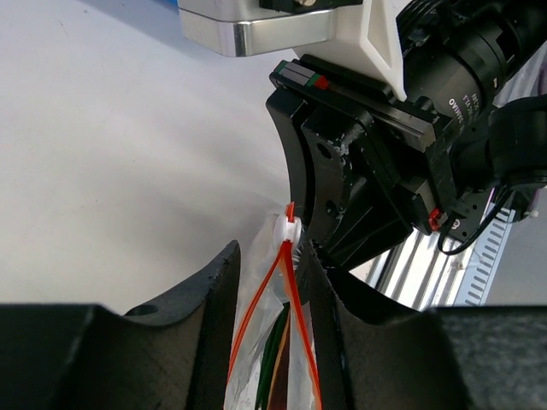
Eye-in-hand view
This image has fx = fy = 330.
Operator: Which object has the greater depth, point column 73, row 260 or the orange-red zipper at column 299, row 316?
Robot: point column 73, row 260
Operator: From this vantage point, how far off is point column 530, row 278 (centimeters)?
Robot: 43.6 cm
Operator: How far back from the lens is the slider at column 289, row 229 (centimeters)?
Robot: 15.8 cm
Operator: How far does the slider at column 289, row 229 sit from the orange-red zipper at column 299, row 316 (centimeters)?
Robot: 4.7 cm
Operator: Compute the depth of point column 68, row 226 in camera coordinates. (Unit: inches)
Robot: 14.9 in
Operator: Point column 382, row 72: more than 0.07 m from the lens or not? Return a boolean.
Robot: true
